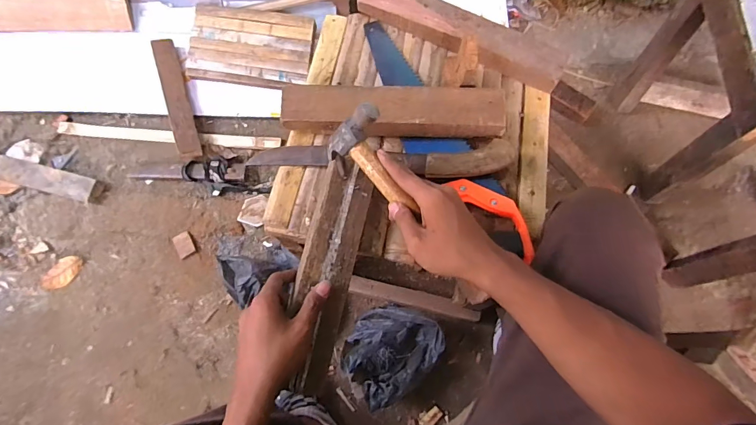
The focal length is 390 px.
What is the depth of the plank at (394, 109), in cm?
53.6
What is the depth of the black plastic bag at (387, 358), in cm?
81.3
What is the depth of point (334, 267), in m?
0.44
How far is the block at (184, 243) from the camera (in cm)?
93.2
